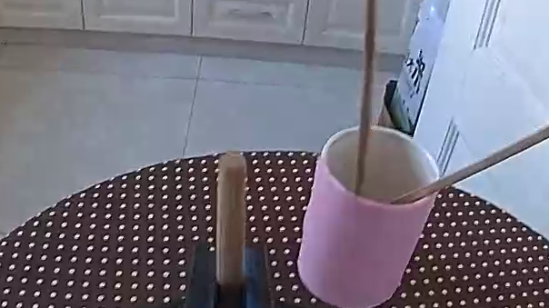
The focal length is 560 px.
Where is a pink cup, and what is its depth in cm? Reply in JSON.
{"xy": [359, 244], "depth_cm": 34.3}
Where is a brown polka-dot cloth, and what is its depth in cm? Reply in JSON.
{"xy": [51, 302], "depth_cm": 37.2}
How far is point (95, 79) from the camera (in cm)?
183.6
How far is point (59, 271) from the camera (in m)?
0.396
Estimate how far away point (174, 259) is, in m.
0.414
